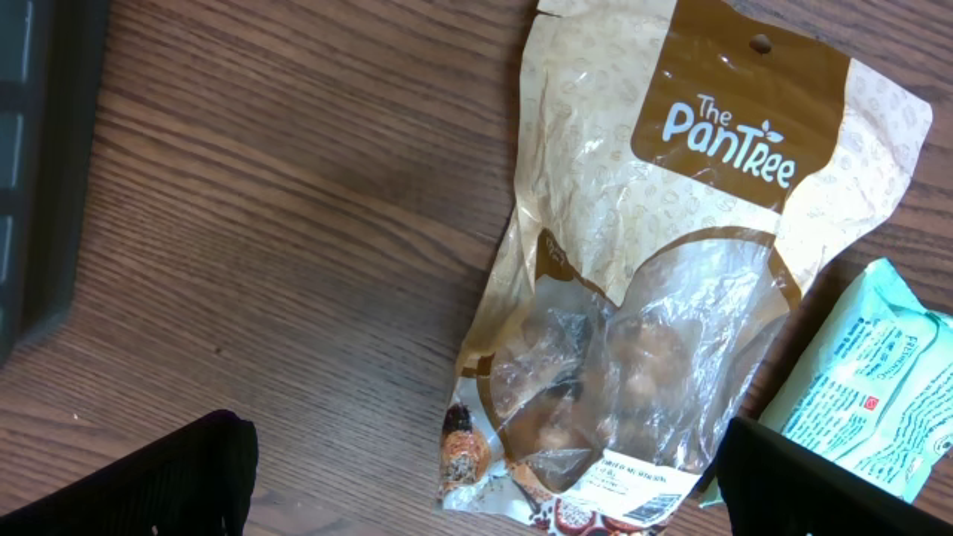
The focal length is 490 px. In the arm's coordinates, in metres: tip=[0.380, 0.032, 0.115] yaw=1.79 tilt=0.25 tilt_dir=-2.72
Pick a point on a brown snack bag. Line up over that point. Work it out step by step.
Brown snack bag: at (719, 140)
Spot straight below the gripper: (489, 293)
Error right in the picture ≈ 0.076 m
Error up in the picture ≈ 0.062 m
Picture right, in the arm's axes = (cos(yaw), sin(yaw)) = (cos(1.79), sin(1.79)) = (-0.217, 0.976)
Picture up, in the arm's axes = (-sin(yaw), cos(yaw)) = (-0.976, -0.217)
Move = error right * picture right + error up * picture up = 0.076 * (-0.217, 0.976) + 0.062 * (-0.976, -0.217) = (-0.077, 0.061) m
New position = tip + move = (0.380, 0.032) + (-0.077, 0.061) = (0.303, 0.093) m
Distance to move = sqrt((-0.077)^2 + 0.061^2) = 0.098 m
Lined up before moving (within 0.02 m)? 0.098 >= 0.02, so no
